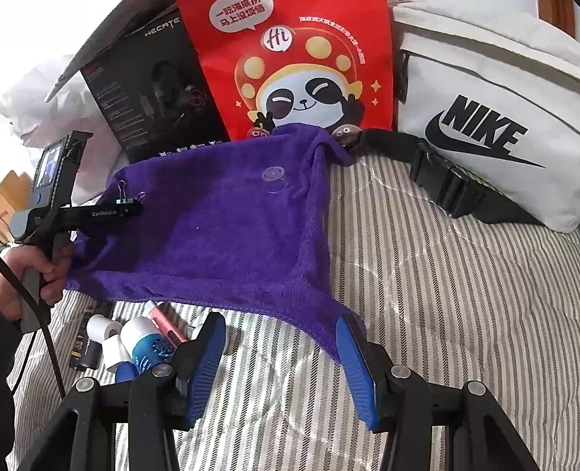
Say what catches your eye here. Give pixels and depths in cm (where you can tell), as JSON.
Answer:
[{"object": "pink stick", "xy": [164, 325], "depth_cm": 20.2}, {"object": "blue-and-white bottle", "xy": [145, 346], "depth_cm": 17.2}, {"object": "red panda bag", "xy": [296, 50], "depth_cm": 25.3}, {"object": "clear suction cup", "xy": [273, 177]}, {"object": "white Nike bag", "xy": [493, 129], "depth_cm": 19.5}]

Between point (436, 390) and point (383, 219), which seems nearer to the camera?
point (436, 390)

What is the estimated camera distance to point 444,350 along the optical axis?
160 millimetres

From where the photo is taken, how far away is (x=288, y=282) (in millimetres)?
179

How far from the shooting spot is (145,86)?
307mm

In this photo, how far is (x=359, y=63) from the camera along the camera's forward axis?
255 mm

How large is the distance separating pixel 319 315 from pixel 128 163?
0.464 metres

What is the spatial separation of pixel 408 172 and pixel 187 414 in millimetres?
311

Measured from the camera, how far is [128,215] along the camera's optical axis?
308mm

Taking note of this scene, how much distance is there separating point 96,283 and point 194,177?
19.3 cm

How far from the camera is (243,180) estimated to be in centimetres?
32.5

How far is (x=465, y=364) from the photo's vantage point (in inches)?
5.81

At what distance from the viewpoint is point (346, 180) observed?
29.7 cm

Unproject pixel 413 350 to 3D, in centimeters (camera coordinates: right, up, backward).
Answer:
(9.0, -8.1, -16.6)

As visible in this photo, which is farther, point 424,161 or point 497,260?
point 424,161

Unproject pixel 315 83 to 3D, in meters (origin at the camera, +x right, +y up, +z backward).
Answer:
(0.032, 0.180, -0.280)

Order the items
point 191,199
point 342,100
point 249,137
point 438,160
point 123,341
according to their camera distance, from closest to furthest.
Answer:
point 123,341
point 438,160
point 342,100
point 191,199
point 249,137

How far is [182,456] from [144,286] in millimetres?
152
